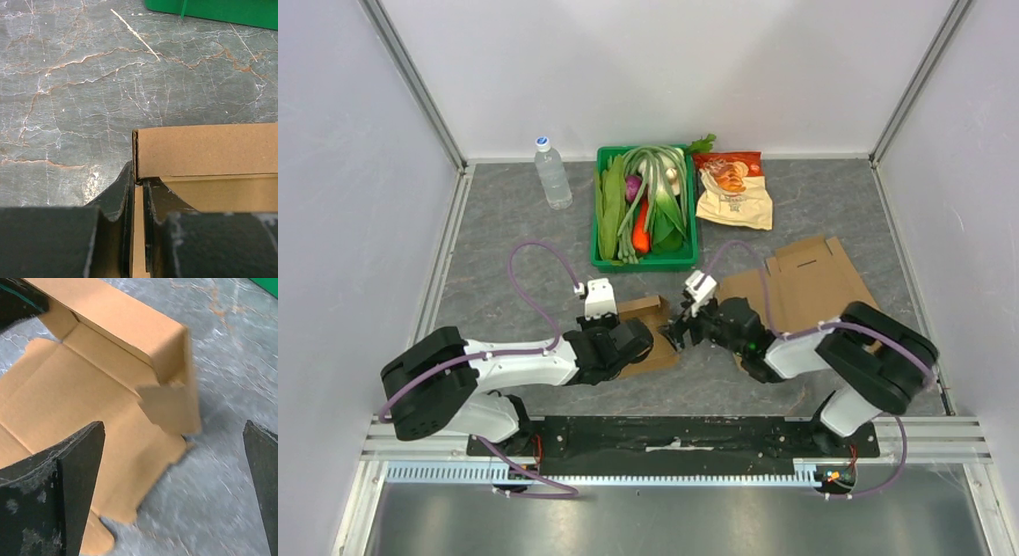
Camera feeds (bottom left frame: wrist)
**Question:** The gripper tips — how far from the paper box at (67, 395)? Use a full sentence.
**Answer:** Measured at the fingertips, my distance to the paper box at (67, 395) is 10.9 cm.

